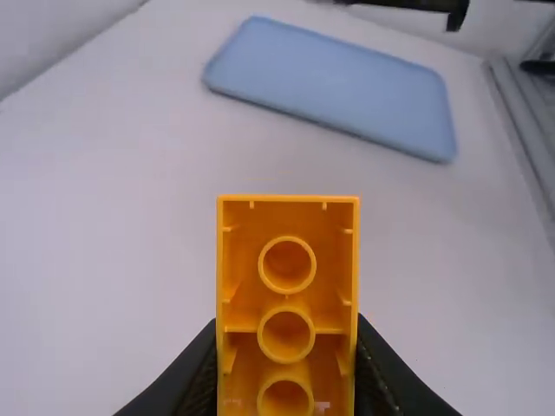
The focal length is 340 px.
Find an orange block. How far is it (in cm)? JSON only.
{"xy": [289, 302], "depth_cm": 8.4}
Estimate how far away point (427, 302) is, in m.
0.326
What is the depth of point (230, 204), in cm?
8.3
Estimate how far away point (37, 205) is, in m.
0.304
